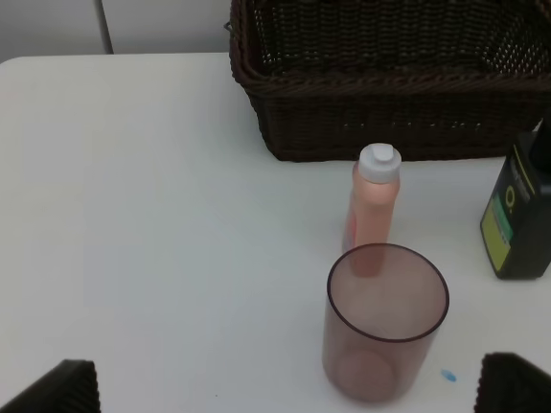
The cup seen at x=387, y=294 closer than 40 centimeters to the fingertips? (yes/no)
yes
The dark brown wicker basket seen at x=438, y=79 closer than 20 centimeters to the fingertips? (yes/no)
no
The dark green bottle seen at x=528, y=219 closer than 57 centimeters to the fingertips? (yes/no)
yes
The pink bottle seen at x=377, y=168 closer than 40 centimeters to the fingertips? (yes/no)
yes
